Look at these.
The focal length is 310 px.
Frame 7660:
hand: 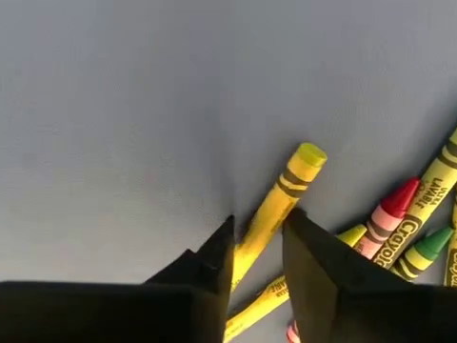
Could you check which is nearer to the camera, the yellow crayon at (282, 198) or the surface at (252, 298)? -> yellow crayon at (282, 198)
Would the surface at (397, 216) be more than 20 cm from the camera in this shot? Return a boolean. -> false
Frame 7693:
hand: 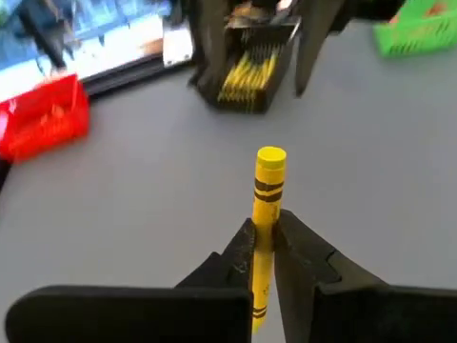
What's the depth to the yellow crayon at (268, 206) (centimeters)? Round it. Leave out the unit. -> 9
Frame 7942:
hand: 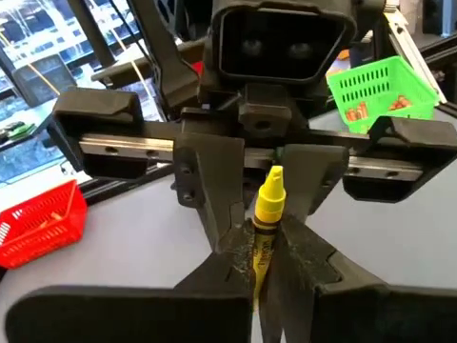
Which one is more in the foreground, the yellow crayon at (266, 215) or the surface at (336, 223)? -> yellow crayon at (266, 215)
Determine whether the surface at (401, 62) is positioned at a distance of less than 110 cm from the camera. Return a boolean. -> true
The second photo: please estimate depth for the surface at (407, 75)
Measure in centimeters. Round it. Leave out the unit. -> 39
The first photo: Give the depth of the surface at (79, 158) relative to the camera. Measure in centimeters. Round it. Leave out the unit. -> 8
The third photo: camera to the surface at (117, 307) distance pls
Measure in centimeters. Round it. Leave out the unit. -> 3
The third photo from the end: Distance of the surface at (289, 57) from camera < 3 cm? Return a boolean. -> false
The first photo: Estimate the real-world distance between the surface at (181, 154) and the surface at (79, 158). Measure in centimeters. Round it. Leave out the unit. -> 3
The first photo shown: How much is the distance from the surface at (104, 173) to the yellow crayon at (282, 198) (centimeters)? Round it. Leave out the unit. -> 5
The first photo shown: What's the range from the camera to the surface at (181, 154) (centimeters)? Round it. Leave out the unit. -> 8
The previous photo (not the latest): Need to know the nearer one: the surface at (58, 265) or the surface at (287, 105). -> surface at (58, 265)
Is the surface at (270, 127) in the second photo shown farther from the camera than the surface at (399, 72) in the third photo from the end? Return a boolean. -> true
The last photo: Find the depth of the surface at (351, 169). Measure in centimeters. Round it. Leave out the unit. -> 16
